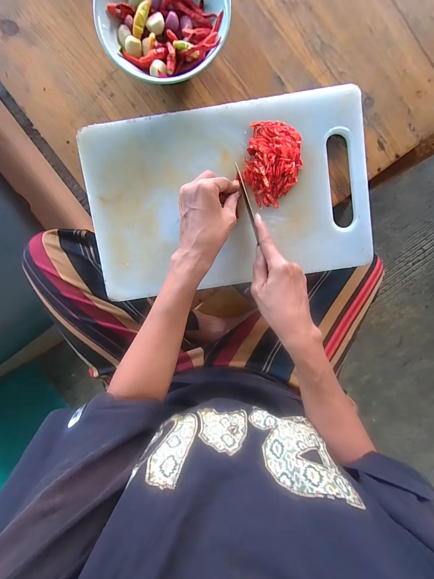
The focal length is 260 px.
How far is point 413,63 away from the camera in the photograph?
34.8cm

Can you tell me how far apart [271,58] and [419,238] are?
0.948 meters

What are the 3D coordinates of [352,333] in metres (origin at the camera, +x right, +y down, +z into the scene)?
(0.265, 0.085, 0.497)

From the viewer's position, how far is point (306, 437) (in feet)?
0.879

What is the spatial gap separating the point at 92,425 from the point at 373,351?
109.2 centimetres

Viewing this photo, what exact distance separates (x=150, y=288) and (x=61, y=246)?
0.592ft

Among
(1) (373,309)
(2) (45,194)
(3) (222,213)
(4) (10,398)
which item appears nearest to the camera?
(3) (222,213)

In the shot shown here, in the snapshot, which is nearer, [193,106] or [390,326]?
[193,106]

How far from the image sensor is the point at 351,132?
35.5cm

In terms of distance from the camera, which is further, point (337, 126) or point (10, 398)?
point (10, 398)

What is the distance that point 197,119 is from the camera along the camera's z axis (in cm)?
35.0

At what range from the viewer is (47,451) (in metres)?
0.262

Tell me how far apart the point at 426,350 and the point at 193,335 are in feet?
3.542

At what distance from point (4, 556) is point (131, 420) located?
0.124m

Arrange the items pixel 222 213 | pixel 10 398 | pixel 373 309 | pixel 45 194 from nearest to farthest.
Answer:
pixel 222 213, pixel 45 194, pixel 10 398, pixel 373 309

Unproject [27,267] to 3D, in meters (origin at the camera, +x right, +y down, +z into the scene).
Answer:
(-0.317, -0.037, 0.428)

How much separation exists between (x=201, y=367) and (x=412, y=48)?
55.5cm

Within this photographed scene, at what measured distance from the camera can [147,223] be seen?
0.373m

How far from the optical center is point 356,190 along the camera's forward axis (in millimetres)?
368

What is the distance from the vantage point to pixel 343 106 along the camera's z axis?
348 mm

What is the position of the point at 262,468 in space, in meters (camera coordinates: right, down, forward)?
(0.039, 0.155, 0.221)

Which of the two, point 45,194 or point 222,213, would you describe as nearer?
point 222,213

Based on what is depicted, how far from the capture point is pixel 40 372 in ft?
2.996
